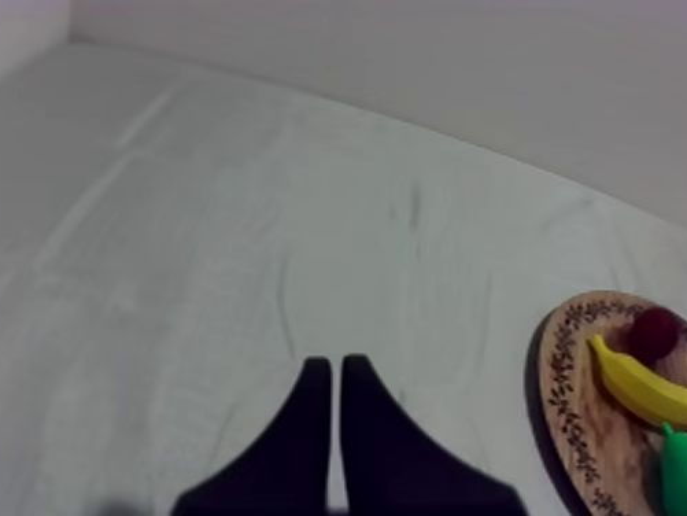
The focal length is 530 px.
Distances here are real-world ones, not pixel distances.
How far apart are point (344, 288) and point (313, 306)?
0.03 m

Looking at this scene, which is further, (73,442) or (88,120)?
(88,120)

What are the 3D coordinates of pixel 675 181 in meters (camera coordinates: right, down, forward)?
(0.493, -0.114, 0.671)

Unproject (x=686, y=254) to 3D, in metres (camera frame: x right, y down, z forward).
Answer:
(0.495, -0.006, 0.650)

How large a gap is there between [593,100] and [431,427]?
1.671 ft

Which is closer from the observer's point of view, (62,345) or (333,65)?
(62,345)

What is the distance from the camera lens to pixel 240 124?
559 mm

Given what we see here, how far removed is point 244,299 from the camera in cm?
37.7

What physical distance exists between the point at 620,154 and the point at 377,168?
371mm

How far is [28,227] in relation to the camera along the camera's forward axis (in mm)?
368

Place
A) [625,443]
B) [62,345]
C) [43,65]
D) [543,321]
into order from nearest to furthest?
[62,345]
[625,443]
[543,321]
[43,65]

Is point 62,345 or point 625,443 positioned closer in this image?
point 62,345

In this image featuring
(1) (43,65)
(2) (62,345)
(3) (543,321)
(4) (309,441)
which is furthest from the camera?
(1) (43,65)

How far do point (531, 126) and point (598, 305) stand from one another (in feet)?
0.97

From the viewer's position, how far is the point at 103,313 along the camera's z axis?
33.5cm

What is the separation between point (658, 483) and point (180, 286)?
396 millimetres

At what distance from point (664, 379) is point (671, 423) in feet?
0.17

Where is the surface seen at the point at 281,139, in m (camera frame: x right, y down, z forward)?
(-0.066, -0.127, 0.556)

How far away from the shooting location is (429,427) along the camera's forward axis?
0.34m

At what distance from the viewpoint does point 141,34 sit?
62.9 cm

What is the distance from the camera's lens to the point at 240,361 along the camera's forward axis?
13.27 inches

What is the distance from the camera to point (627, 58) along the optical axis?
578mm

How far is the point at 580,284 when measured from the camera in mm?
511
